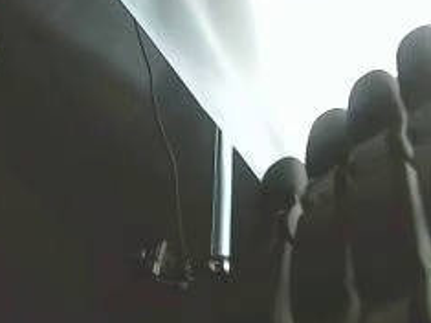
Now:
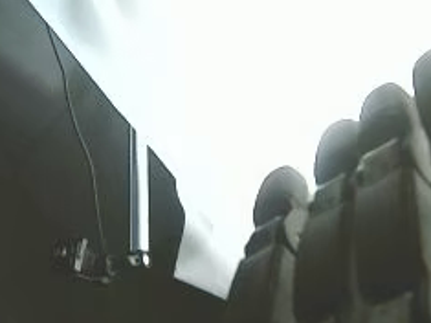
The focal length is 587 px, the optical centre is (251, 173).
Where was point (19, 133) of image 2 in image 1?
[105, 129]
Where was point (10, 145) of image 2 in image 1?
[95, 142]
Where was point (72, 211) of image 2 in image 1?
[154, 212]
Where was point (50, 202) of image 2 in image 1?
[133, 202]
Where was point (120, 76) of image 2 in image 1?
[207, 73]
